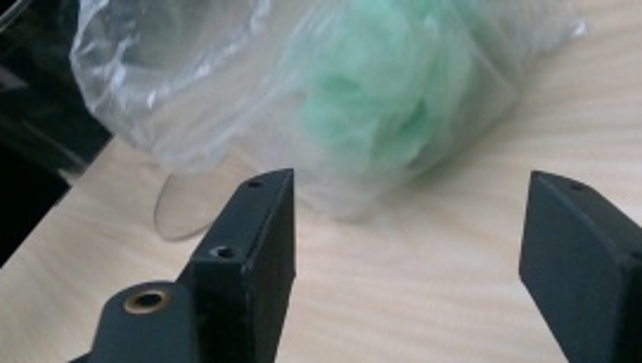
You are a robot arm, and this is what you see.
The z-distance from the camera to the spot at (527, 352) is 154 mm.
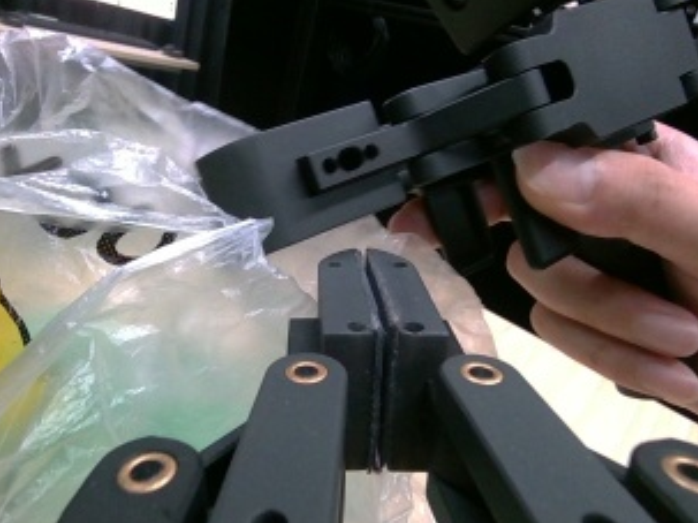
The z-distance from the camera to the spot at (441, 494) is 76 mm.
